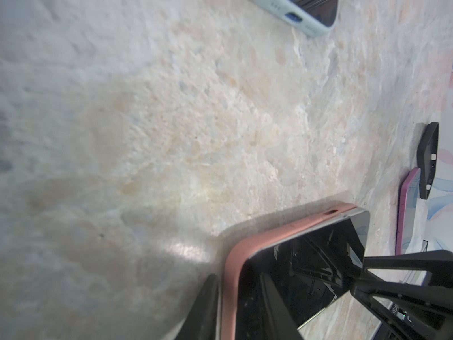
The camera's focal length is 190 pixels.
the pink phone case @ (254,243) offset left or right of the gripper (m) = 0.01 to the right
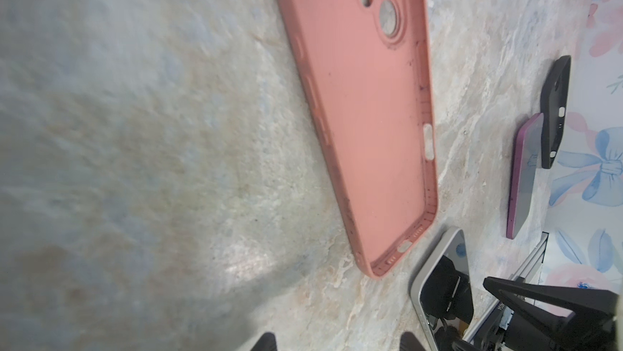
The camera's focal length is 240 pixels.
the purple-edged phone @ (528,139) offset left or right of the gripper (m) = 0.23 to the right
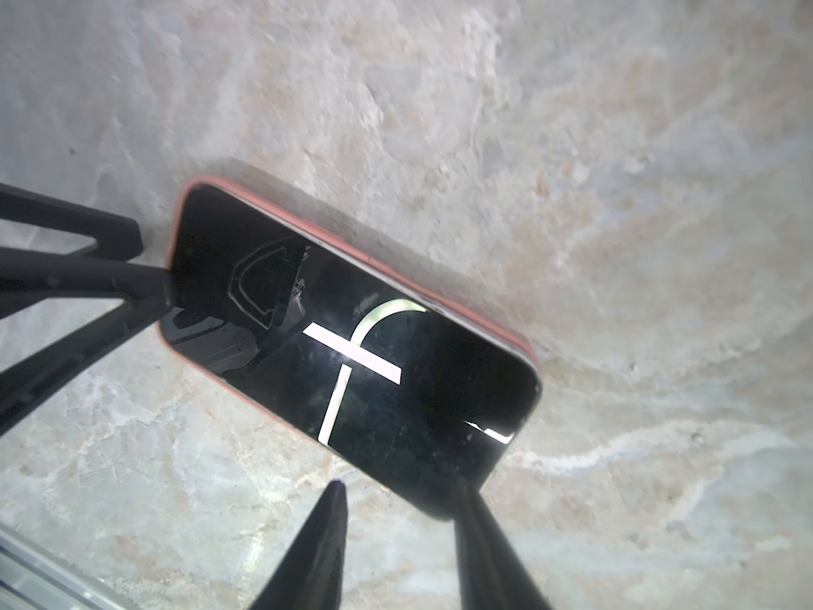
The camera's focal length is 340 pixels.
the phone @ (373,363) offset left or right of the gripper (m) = 0.01 to the left
